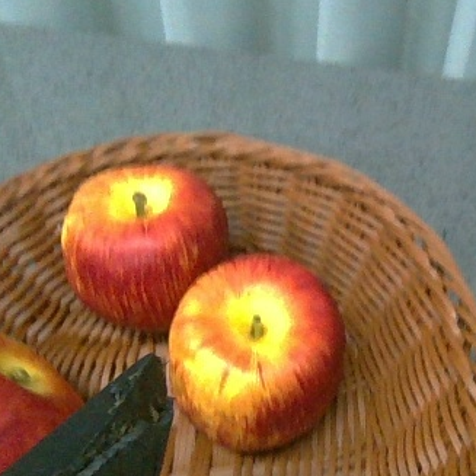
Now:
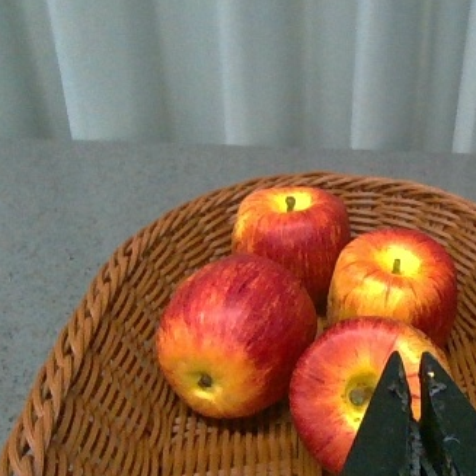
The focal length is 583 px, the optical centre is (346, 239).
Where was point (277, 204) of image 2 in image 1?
[121, 202]
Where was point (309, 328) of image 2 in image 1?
hidden
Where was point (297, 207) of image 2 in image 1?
[148, 209]
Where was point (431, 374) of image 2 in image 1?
on the gripper
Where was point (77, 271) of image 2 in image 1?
out of view
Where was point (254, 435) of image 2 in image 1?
out of view
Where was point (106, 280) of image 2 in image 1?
out of view
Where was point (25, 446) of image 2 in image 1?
out of view
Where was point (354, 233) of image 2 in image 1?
[254, 220]
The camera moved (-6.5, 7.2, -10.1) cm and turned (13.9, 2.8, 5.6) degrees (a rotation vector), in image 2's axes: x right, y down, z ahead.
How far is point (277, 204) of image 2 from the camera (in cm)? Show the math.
Same point in image 1: (121, 202)
Lens distortion: small
Without the rotation = (121, 202) rotated by (-13.9, -2.8, -5.6) degrees = (87, 370)
Parallax in x = 87 − 277 = -190 px
Pixels from centre = 87 − 346 = -259 px
Depth = (focal length × move right − pixels from centre × move ahead) / parallax = (583 × (-6.5) − (-259) × (-10.1)) / (-190) = (-3789.5 − 2615.9) / (-190) = -6405.4 / (-190) = 33.7 cm
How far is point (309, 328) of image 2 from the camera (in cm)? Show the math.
Same point in image 1: hidden, so can't triangulate
Depth by eye ≈ 27.2 cm
